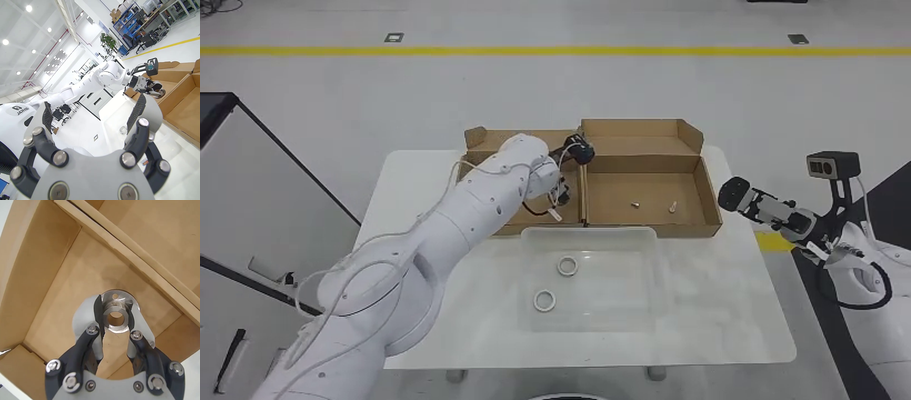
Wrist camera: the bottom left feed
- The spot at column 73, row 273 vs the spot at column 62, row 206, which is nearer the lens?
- The spot at column 62, row 206.
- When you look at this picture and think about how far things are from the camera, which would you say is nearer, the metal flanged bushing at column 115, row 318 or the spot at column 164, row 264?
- The metal flanged bushing at column 115, row 318.
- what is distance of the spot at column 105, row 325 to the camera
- Around 5.1in.
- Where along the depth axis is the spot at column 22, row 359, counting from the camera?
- Around 10.0in.
